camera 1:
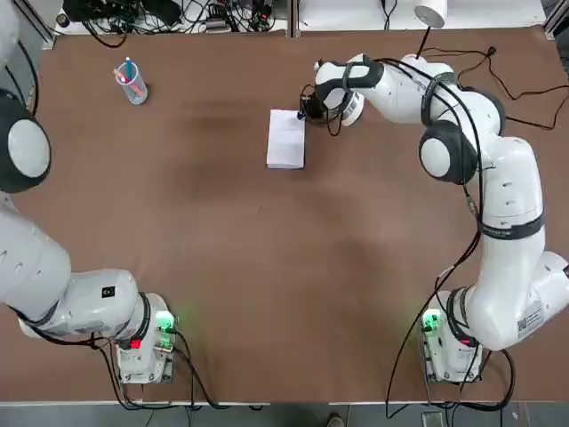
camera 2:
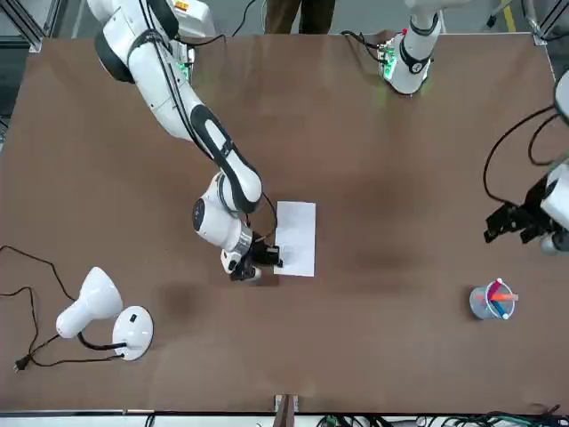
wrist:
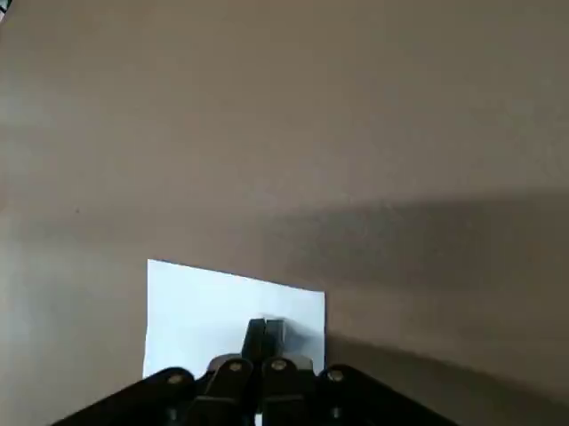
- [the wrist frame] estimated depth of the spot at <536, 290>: 10.1 cm
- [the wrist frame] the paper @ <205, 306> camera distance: 19.3 cm
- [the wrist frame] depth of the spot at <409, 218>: 12.5 cm
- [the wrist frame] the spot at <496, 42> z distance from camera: 10.7 cm
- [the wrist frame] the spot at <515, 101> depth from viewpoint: 10.4 cm
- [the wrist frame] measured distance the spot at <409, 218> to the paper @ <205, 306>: 12.3 cm
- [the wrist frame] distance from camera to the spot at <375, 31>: 13.3 cm
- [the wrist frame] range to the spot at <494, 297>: 10.7 cm
